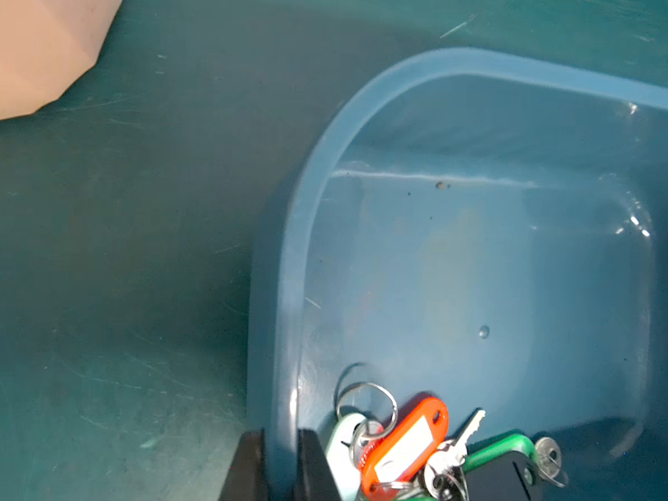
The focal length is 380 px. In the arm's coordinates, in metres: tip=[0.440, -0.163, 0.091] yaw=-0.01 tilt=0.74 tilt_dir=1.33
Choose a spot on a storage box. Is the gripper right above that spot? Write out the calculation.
Storage box: pixel (506, 62)
Where the gripper would land: (281, 425)
Gap right in the image ≈ 0.065 m
Gap up in the image ≈ 0.093 m
Image right, in the arm's axes = (cos(yaw), sin(yaw)) = (cos(-0.01), sin(-0.01)) = (1.000, -0.010)
Image up, in the arm's axes = (-sin(yaw), cos(yaw)) = (0.010, 1.000)
Move = gap right × image right + gap up × image up = 0.065 × (1.000, -0.010) + 0.093 × (0.010, 1.000) = (0.066, 0.092) m
New position = tip + move = (0.440, -0.163) + (0.066, 0.092) = (0.506, -0.071) m
Distance to move = √(0.066² + 0.092²) = 0.113 m
Lined up (within 0.02 m)? 0.113 ≥ 0.02, so no
